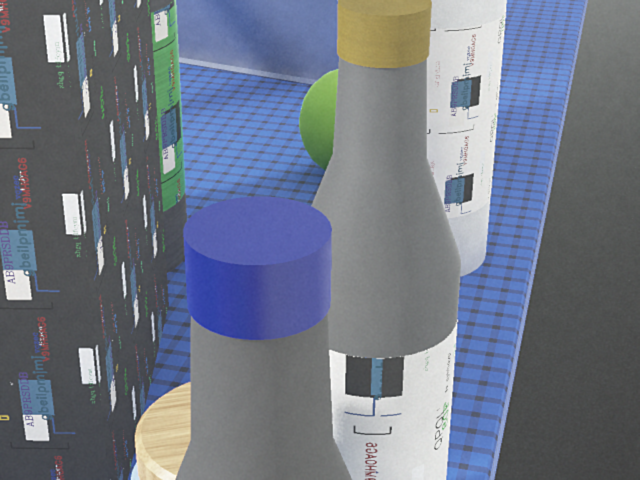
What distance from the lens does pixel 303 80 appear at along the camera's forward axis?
959 mm

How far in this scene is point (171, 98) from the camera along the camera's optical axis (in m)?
0.652

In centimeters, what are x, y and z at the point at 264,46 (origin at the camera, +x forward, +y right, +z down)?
(93.7, -4.4, -15.2)

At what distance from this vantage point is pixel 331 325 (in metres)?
0.408

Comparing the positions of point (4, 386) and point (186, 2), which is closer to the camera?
point (4, 386)

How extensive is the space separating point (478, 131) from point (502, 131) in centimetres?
23.5

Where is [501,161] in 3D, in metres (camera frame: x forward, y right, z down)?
(0.832, 0.126, -0.055)

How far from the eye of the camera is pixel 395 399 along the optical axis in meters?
0.417

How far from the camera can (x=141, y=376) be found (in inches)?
22.15

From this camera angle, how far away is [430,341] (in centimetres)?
41.3

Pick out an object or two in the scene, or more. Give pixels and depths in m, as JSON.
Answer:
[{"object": "bottle", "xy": [388, 251], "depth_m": 0.395}]

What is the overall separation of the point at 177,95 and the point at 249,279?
444 millimetres

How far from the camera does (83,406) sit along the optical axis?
463mm

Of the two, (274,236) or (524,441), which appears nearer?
(274,236)

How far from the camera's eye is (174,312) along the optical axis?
25.69 inches

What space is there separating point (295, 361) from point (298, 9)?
0.665m

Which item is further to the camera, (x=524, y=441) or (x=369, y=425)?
(x=524, y=441)
